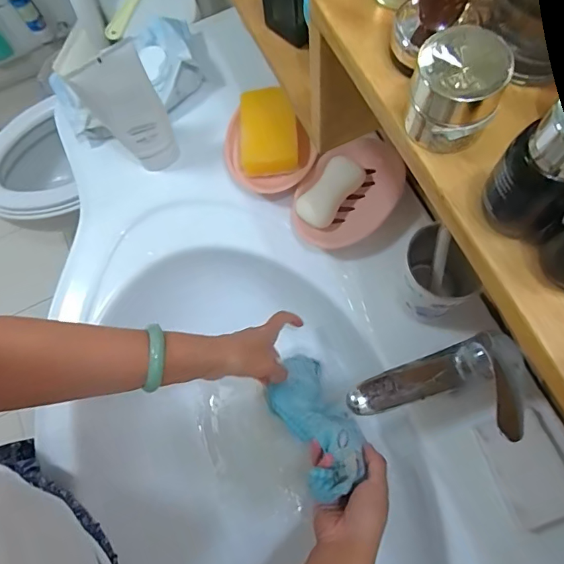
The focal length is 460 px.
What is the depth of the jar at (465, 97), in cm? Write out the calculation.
Endpoints: (459, 24), (459, 151)
True span ≈ 5.9 cm
Apparent span = 151 − 24 = 127 px
Depth = focal length × true span / apparent span = 460 × 5.9 / 127 = 21.4 cm
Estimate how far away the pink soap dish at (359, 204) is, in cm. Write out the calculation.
Endpoints: (388, 142), (311, 245)
True span ≈ 15.2 cm
Apparent span = √((388 − 311)² + (245 − 142)²) = 129 px
Depth = focal length × true span / apparent span = 460 × 15.2 / 129 = 54.2 cm
